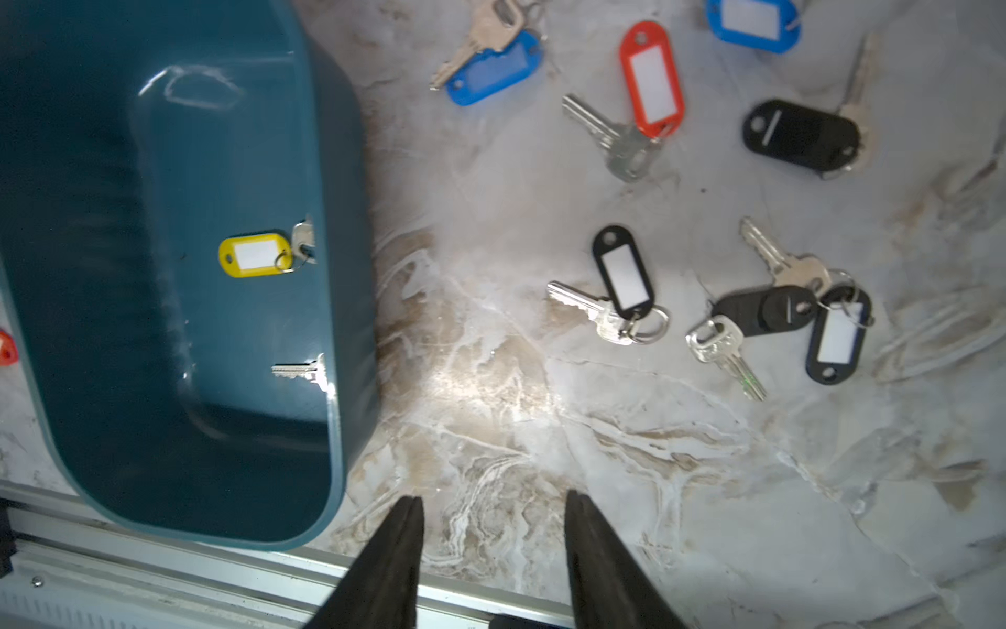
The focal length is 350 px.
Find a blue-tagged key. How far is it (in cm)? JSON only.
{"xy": [494, 71], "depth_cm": 17.2}
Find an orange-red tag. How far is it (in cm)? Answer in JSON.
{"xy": [647, 60], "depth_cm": 16.4}
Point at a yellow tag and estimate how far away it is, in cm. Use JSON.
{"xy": [256, 254], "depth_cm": 20.8}
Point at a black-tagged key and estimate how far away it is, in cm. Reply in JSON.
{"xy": [812, 138], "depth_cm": 16.0}
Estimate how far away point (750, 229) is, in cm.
17.5
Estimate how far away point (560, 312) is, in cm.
19.7
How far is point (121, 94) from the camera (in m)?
0.195
